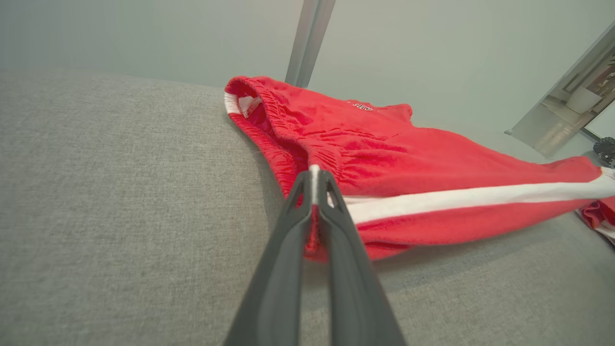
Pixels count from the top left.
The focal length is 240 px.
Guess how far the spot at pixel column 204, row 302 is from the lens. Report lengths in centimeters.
11.2 cm
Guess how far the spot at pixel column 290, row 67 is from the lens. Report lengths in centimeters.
58.5 cm
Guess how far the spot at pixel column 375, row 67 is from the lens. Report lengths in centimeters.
65.2 cm
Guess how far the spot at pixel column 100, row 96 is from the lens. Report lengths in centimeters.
20.4 cm
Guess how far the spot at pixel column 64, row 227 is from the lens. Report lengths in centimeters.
11.6 cm
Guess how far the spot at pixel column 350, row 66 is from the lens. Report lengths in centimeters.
63.2 cm
